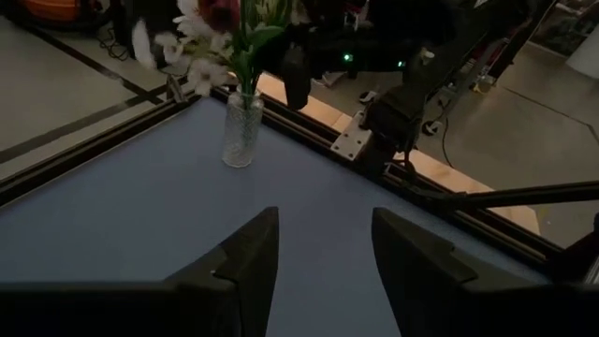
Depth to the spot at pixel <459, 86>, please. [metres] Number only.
2.97

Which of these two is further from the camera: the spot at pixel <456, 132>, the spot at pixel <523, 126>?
spot at pixel <523, 126>

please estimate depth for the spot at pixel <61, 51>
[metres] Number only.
2.02

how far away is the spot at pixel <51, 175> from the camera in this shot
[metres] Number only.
0.40

